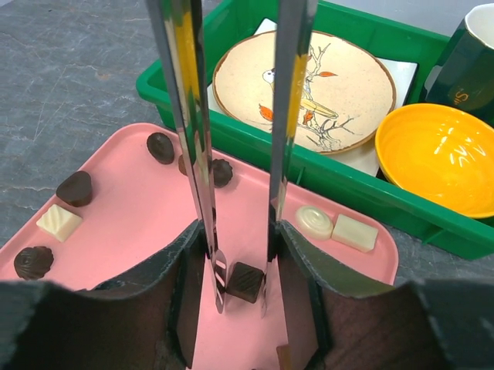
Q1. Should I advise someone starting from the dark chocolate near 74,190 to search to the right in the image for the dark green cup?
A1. Yes.

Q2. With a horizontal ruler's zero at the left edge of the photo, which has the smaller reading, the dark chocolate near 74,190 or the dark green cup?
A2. The dark chocolate.

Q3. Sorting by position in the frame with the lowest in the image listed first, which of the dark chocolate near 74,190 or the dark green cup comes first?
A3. The dark chocolate.

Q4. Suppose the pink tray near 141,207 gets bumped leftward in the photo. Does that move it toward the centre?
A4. No.

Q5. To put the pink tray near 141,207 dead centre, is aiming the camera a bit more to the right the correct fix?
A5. No.

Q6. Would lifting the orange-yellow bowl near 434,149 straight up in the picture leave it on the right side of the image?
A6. Yes.

